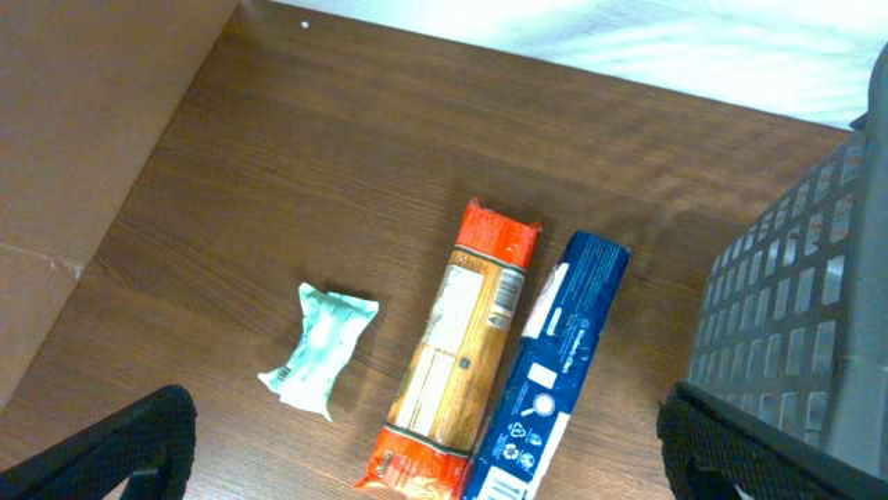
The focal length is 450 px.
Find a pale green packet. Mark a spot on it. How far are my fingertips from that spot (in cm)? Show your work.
Where the fingertips would meet: at (440, 410), depth ≈ 9.5 cm
Pale green packet: at (337, 314), depth ≈ 45.0 cm
Ahead = object depth − fingertip depth = 45.0 − 9.5 = 35.5 cm
Right of the fingertips ≈ -10.6 cm
Down from the fingertips ≈ 3.0 cm
Total distance = √(ahead² + right² + down²) = √(35.5² + (-10.6)² + 3.0²) = 37.2 cm
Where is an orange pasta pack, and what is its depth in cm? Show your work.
Position in the image: (430, 431)
Opposite edges: (420, 345), (494, 374)
Apparent size = √((494 − 420)² + (374 − 345)²) = 79 px
True size ≈ 7.6 cm
Depth = focal length × true size / apparent size = 450 × 7.6 / 79 = 43.3 cm
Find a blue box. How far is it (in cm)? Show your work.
Position in the image: (565, 321)
Opposite edges: (515, 361), (581, 388)
Apparent size = √((581 − 515)² + (388 − 361)²) = 71 px
True size ≈ 5.9 cm
Depth = focal length × true size / apparent size = 450 × 5.9 / 71 = 37.4 cm
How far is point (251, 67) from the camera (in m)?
0.592
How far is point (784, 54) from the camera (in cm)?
44.1
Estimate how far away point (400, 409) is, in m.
0.416
